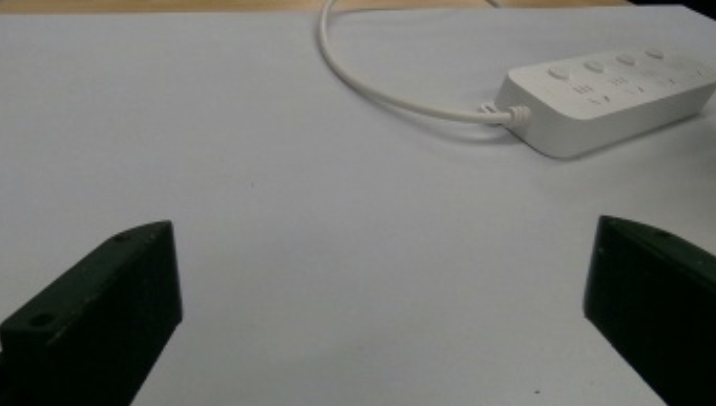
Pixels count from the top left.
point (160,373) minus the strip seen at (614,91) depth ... -6.3 in
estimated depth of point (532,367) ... 7.3 in
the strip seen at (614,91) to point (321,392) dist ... 11.2 in
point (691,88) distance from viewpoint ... 13.6 in
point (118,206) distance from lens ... 8.4 in
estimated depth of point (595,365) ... 7.5 in
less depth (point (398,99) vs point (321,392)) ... point (321,392)
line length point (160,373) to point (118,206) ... 3.7 in
